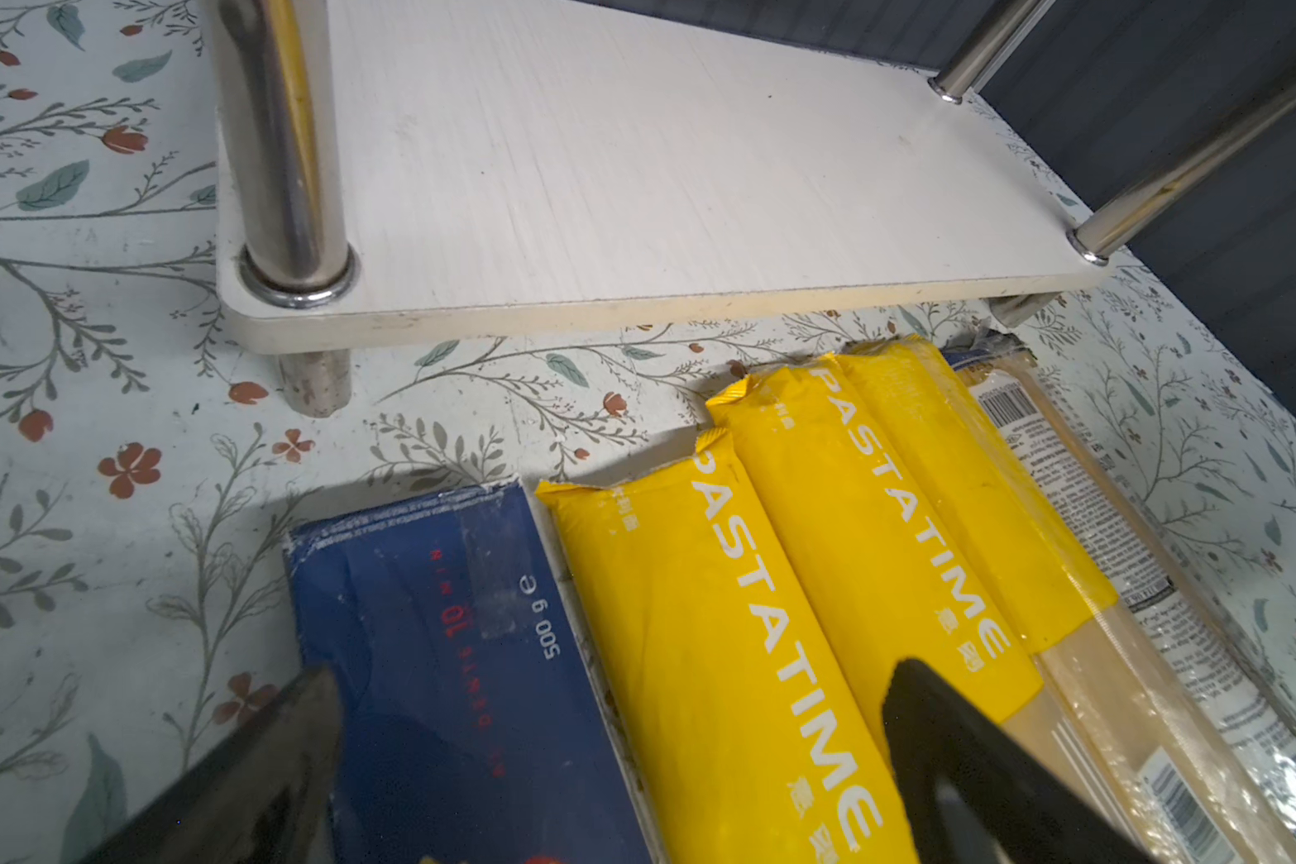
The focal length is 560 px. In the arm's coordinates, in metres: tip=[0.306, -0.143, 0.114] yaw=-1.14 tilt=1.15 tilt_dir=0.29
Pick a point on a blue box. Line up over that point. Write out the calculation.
Blue box: at (455, 652)
Spot straight below the gripper: (530, 746)
Error right in the picture: about -0.023 m
Error up in the picture: about 0.019 m
Picture right, in the arm's axes = (cos(yaw), sin(yaw)) = (cos(-1.14), sin(-1.14)) = (0.418, -0.909)
Picture up, in the arm's axes = (-sin(yaw), cos(yaw)) = (0.909, 0.418)
Move = error right * picture right + error up * picture up = -0.023 * (0.418, -0.909) + 0.019 * (0.909, 0.418) = (0.008, 0.029) m
New position = tip + move = (0.306, -0.143) + (0.008, 0.029) = (0.314, -0.114) m
Length of the move = sqrt(0.008^2 + 0.029^2) = 0.030 m
Lined up before the move (within 0.02 m)? 0.030 >= 0.02, so no
